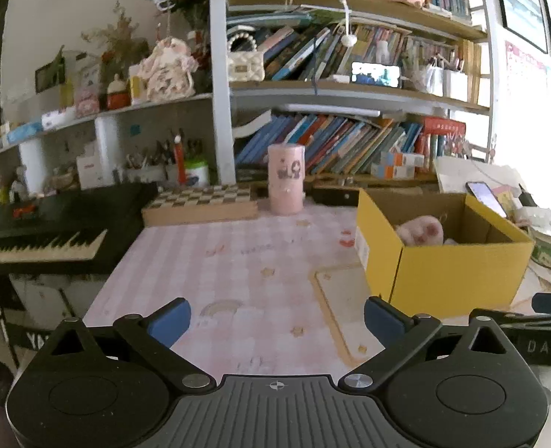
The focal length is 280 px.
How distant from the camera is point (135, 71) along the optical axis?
645mm

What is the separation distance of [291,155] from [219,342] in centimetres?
43.7

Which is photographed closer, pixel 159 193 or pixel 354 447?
pixel 354 447

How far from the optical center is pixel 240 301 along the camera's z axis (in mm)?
387

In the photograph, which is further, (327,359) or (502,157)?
(502,157)

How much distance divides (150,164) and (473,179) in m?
1.035

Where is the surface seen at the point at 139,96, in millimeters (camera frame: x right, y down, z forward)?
(-397, -374, 683)

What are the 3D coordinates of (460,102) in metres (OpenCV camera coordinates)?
(0.615, -0.413, 0.711)

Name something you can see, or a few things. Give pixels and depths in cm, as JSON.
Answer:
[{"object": "chessboard box", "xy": [199, 203], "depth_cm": 63.5}, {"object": "keyboard piano", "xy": [44, 233], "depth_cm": 57.4}, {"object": "pink cylinder cup", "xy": [286, 177], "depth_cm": 63.2}]

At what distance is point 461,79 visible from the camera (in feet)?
2.201

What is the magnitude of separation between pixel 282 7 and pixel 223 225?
2.203 feet

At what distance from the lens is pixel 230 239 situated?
56.3 centimetres

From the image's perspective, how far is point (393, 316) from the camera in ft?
0.335

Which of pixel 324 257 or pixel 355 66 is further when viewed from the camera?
pixel 355 66

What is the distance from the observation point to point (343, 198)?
702 millimetres

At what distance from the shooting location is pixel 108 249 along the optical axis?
510 mm

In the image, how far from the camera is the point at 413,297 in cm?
30.6

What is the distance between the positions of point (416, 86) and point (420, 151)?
23.5 centimetres
